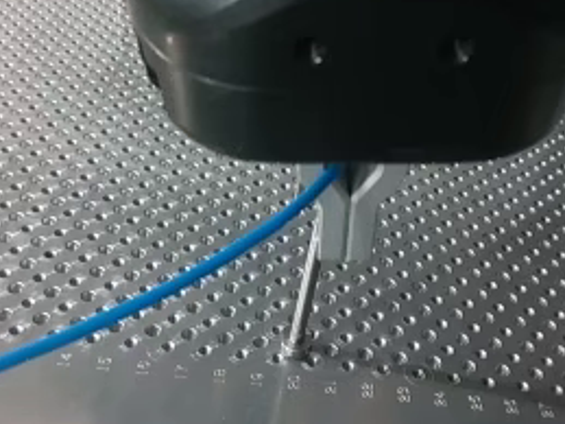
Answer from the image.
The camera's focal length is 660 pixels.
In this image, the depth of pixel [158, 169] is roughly 0.485m.
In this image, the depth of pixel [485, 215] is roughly 0.496m.
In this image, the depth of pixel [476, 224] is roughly 0.486m.
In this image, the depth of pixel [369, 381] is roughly 0.361m.
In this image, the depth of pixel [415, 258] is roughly 0.445m.
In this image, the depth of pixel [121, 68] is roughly 0.595m.
